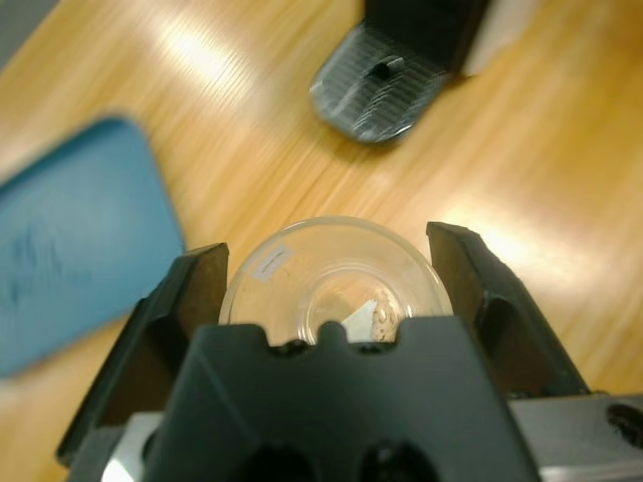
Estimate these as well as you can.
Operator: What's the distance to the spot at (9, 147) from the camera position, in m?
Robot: 0.285 meters
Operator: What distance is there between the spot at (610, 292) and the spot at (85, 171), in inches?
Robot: 17.0 inches
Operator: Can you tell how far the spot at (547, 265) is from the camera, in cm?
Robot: 21.0 centimeters
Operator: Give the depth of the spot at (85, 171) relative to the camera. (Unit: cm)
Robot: 26.8 centimeters
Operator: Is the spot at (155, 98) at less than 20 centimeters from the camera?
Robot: No
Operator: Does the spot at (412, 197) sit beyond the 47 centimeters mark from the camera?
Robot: No
